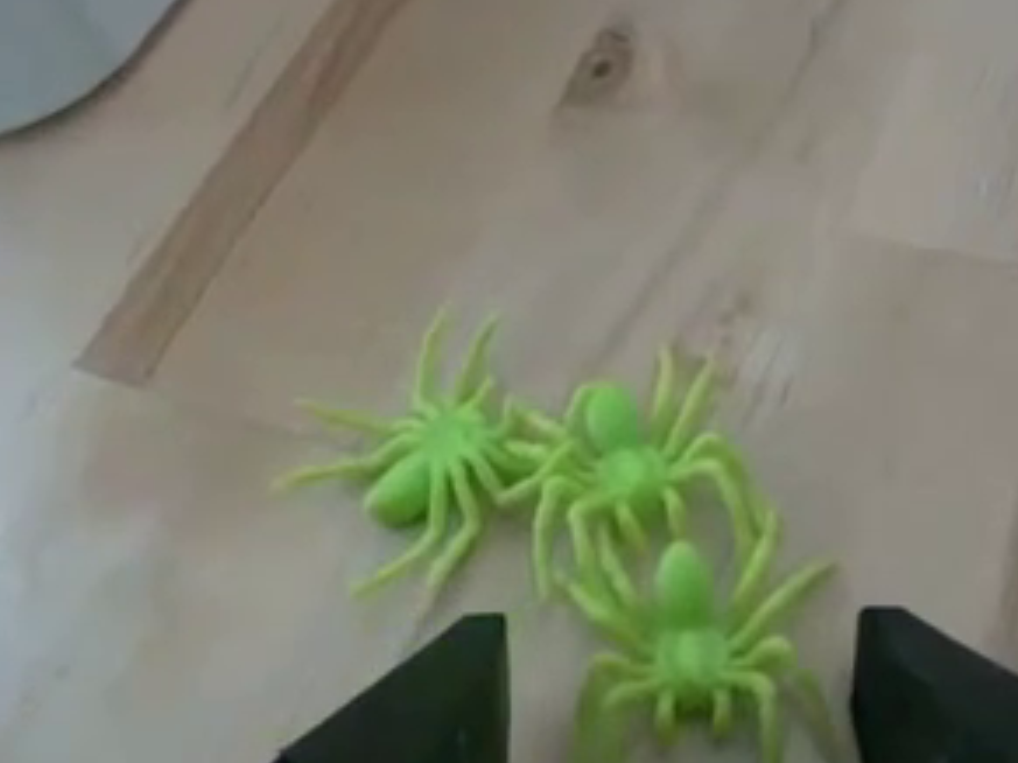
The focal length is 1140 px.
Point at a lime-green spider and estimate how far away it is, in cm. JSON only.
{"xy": [617, 460], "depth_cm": 11.5}
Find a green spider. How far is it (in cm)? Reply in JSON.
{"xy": [446, 460], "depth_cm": 11.8}
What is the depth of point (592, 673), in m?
0.105
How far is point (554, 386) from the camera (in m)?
0.121
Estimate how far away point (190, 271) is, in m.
0.139
